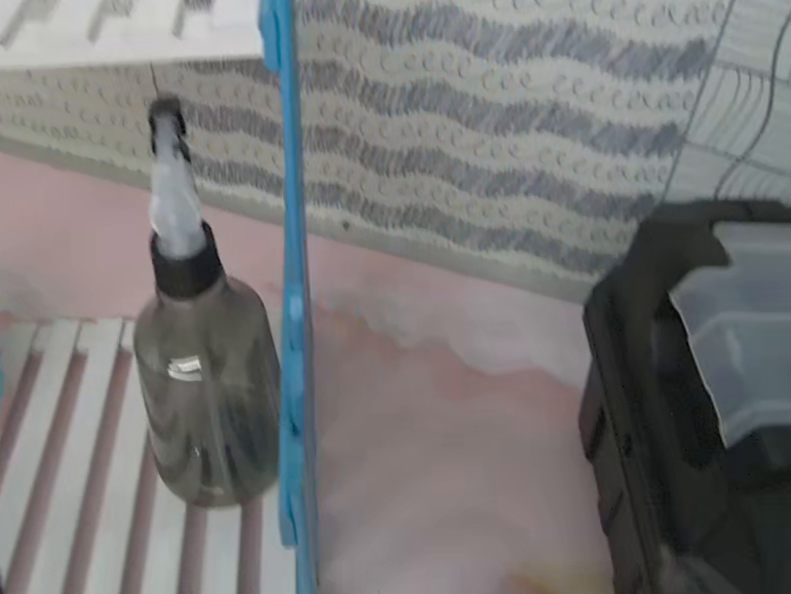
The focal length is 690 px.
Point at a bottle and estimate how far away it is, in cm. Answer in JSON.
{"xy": [205, 355], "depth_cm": 33.5}
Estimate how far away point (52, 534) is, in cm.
38.7
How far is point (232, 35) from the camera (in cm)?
25.9
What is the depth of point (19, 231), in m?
0.60
